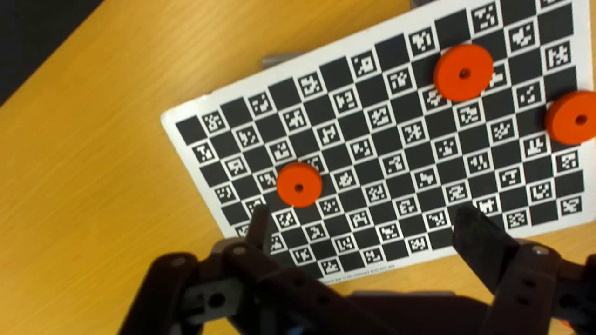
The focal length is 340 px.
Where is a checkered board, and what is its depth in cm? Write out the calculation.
Location: (415, 155)
Endpoints: (197, 186), (551, 102)
Size in pixels = √((551 − 197)² + (186 − 102)²) = 364 px
True size ≈ 27.4 cm
Distance from the camera = focal length × true size / size in pixels = 340 × 27.4 / 364 = 25.6 cm
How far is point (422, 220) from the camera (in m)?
0.286
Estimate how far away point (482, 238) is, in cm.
13.6
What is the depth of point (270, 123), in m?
0.261
